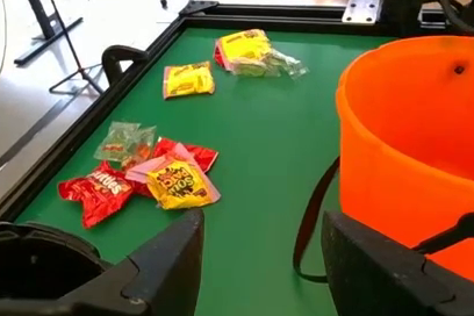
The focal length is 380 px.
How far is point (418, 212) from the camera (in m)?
0.229
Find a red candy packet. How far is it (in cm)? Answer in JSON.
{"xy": [102, 189], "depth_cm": 39.2}
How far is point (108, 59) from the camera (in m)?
0.608
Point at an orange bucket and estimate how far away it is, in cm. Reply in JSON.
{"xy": [461, 105], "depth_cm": 32.8}
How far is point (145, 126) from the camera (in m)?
0.492
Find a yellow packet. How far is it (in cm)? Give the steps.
Location: (187, 79)
Endpoints: (164, 82), (211, 77)
Span in the image = √((211 − 164)² + (82 − 77)²) = 47 px
Physical span ≈ 7.0 cm
Depth = focal length × physical span / span in the image = 380 × 7.0 / 47 = 56.6 cm
